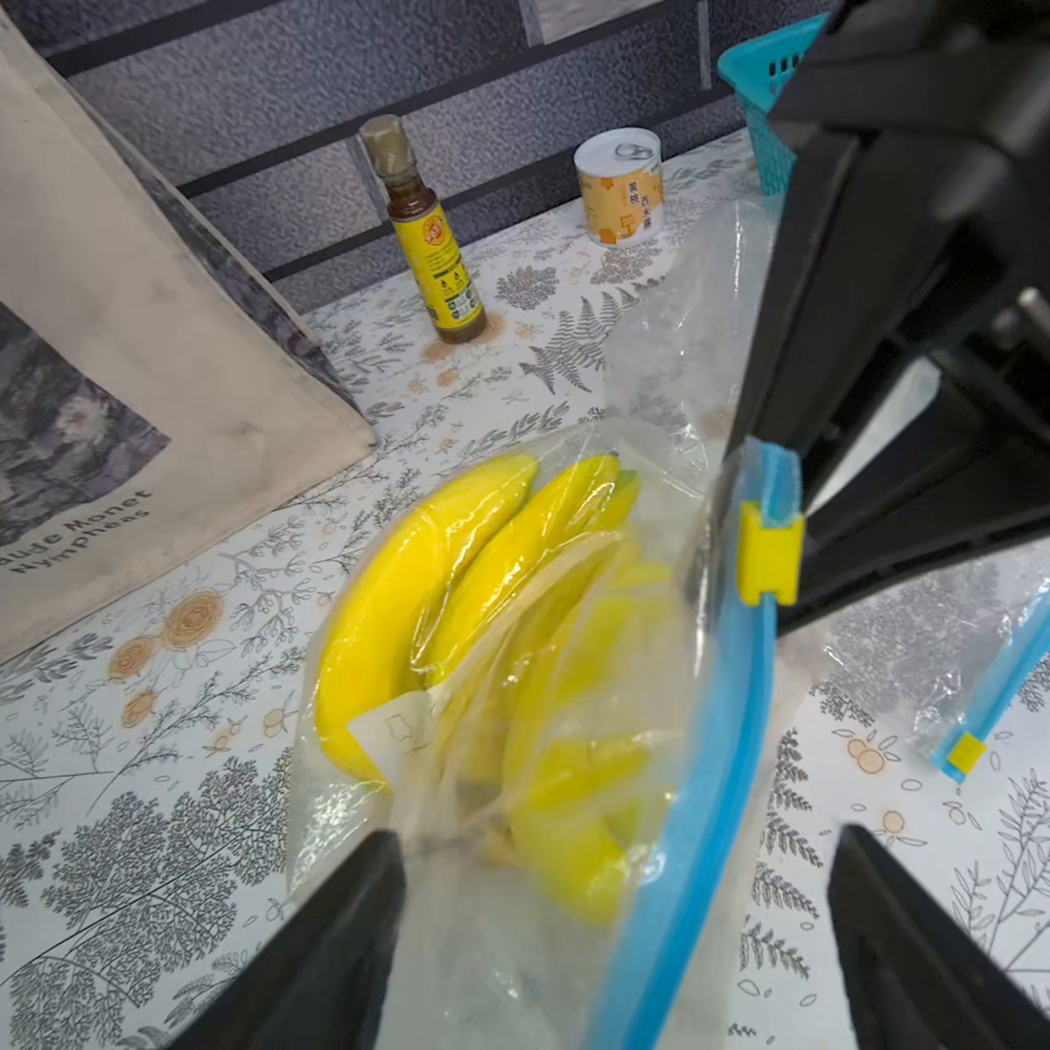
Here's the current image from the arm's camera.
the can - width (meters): 0.07
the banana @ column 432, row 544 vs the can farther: can
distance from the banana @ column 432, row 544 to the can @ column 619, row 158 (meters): 0.41
